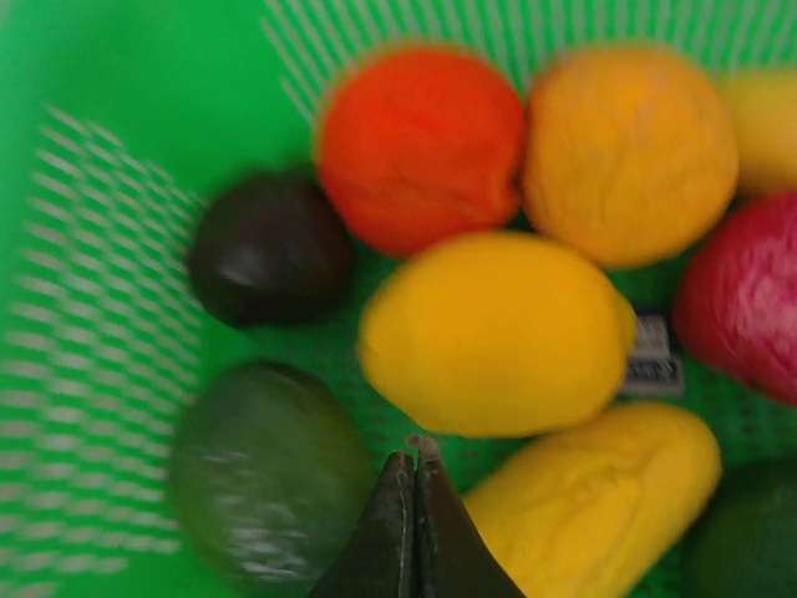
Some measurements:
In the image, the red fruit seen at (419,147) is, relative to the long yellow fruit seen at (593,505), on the left.
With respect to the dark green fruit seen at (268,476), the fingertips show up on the right side of the frame.
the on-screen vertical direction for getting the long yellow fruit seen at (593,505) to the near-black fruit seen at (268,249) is up
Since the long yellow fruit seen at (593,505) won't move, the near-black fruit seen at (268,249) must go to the right in the image to meet it.
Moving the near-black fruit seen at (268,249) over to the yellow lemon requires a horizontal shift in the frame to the right.
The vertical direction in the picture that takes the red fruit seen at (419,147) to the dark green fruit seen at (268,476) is down.
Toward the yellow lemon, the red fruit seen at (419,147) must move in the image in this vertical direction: down.
